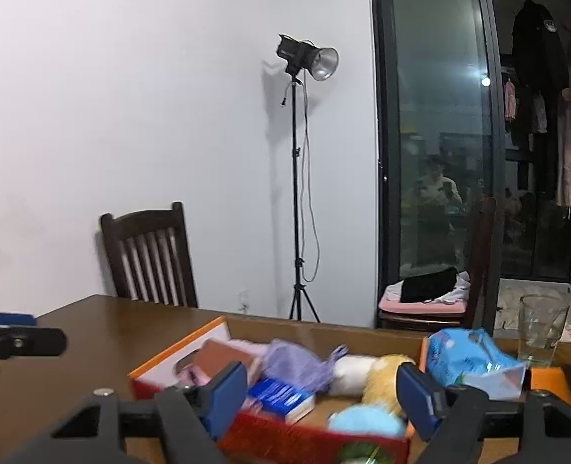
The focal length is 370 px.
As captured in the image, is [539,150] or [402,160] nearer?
[402,160]

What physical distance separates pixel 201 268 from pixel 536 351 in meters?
1.30

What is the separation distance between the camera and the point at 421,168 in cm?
188.5

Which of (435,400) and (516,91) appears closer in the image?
(435,400)

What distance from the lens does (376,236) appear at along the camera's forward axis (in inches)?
74.59

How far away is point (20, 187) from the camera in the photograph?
0.76 metres

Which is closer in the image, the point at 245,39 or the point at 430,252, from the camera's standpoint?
the point at 245,39

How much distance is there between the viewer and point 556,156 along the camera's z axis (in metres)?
2.42

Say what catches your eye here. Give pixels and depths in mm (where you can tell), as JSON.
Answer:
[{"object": "blue tissue pack", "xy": [472, 363], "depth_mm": 408}, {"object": "yellow plush", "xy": [384, 381], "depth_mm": 390}, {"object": "purple bag", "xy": [292, 363], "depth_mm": 479}, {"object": "glass", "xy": [541, 329]}, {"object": "wooden chair", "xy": [150, 256], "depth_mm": 1181}, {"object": "light blue soft ball", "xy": [364, 421], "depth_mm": 329}]

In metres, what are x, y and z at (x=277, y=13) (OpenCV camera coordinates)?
(-0.082, -1.314, 1.940)

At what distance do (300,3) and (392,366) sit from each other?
2.11 meters

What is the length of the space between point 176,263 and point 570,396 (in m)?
1.25

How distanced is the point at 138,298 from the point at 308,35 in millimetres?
1639

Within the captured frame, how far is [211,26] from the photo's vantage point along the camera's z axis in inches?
57.37

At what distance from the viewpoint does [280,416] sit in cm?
39.0

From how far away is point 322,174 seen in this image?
1.95 meters

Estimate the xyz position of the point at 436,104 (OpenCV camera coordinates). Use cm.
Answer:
(78.7, -71.1, 179.4)

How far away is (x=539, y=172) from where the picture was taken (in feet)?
8.57
